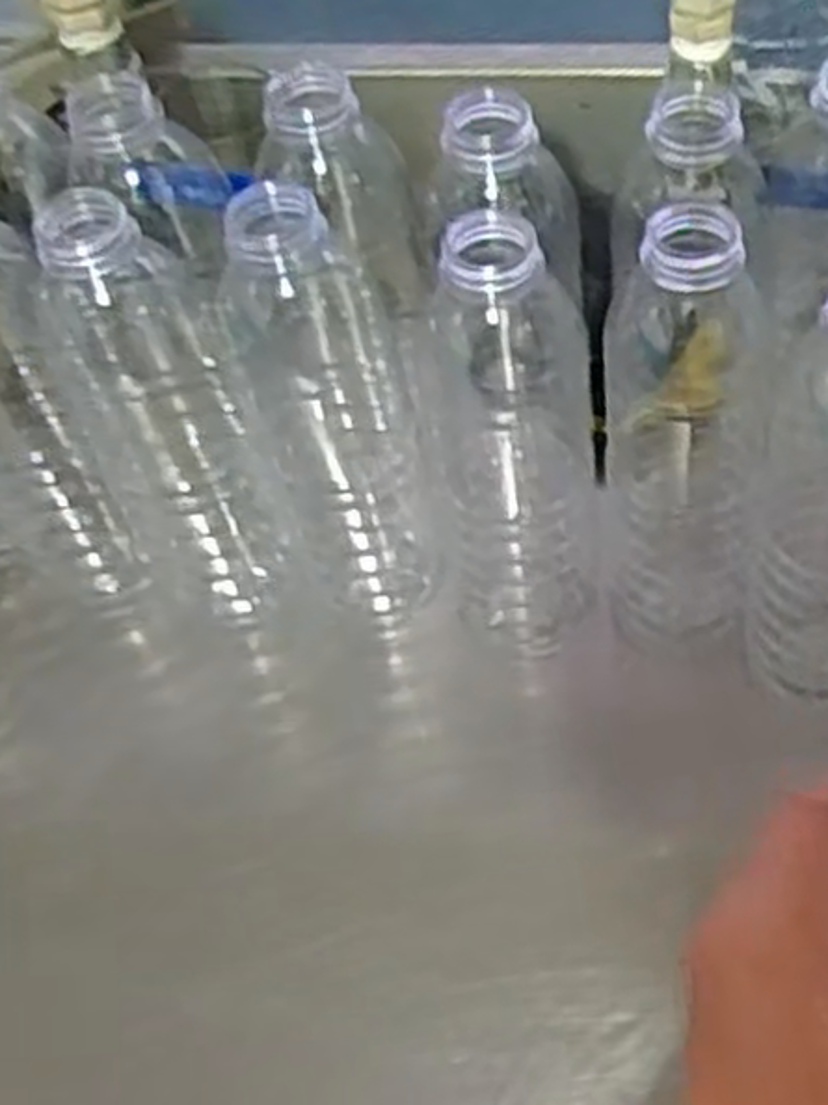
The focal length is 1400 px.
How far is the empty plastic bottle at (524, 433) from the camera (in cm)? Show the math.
Edge pixels: (502, 210), (527, 657)
Physical size ~ 17.2 cm
Apparent size = sqrt((527 - 502)**2 + (657 - 210)**2) = 448 px
Depth = focal length * physical size / apparent size = 1400 * 17.2 / 448 = 53.8 cm
